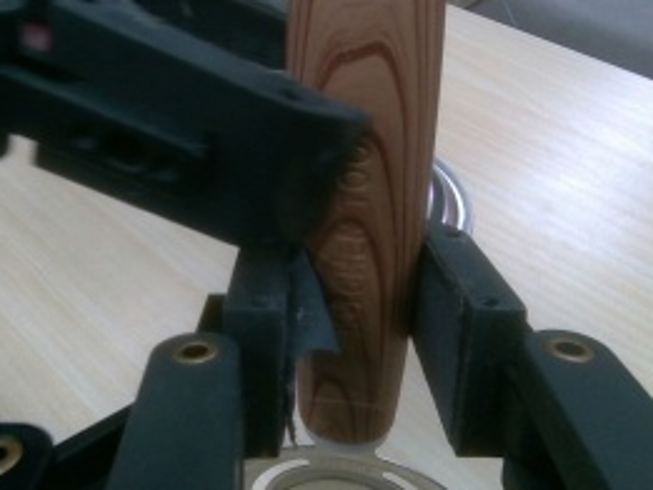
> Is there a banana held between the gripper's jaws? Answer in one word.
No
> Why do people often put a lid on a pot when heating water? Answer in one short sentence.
A lid keeps heat in, so the water boils sooner.
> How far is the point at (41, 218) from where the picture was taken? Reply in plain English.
Looks like 325 mm.
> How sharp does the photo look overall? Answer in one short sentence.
The photo looks soft and slightly blurry.
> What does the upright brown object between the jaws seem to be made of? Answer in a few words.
Wood, or something with wood-like grain
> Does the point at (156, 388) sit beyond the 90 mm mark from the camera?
no
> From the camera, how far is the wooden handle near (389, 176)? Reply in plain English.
That's 87 mm.
